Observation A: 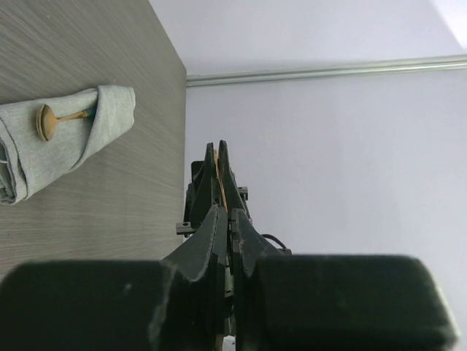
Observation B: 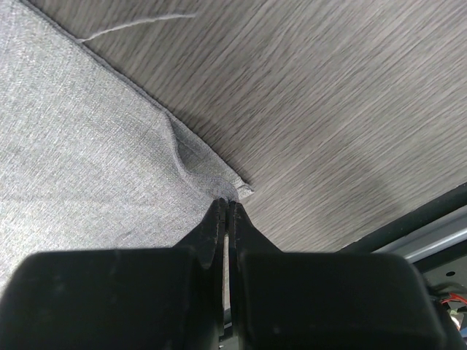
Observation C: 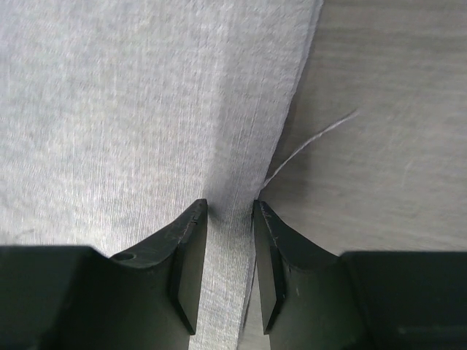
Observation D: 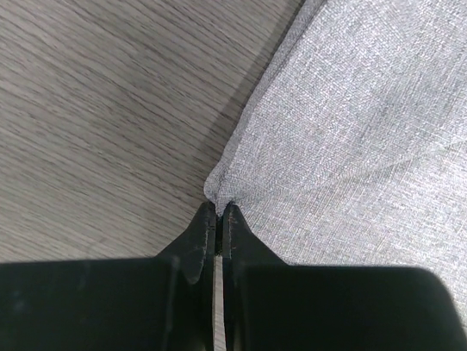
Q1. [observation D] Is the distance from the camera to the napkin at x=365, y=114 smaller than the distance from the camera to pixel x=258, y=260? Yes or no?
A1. No

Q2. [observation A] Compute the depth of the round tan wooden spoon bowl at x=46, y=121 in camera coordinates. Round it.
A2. 0.31 metres

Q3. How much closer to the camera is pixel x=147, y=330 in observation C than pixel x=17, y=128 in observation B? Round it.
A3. 0.09 metres

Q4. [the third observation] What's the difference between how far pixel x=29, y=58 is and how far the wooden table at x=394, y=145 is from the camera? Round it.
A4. 0.03 metres

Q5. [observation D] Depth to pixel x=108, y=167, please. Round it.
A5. 0.14 metres

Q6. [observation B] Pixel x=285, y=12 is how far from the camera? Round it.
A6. 0.12 metres

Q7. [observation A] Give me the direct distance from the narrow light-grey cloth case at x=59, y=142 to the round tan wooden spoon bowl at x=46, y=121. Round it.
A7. 0.03 metres

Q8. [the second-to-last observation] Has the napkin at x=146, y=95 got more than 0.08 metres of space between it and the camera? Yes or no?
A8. Yes

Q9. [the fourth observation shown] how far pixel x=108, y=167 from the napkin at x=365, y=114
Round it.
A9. 0.11 metres

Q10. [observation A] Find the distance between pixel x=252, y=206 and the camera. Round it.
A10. 0.89 metres

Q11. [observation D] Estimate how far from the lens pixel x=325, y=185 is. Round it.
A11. 0.16 metres

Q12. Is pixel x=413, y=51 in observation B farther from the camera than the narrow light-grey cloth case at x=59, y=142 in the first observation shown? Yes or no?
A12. No

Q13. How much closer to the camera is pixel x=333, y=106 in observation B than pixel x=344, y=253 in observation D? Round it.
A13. 0.03 metres

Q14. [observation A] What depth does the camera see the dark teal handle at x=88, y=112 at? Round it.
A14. 0.39 metres

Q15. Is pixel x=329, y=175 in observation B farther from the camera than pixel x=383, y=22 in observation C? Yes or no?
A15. Yes

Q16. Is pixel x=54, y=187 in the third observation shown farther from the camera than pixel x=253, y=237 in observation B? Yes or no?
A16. Yes

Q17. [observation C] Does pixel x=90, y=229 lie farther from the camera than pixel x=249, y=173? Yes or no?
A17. Yes

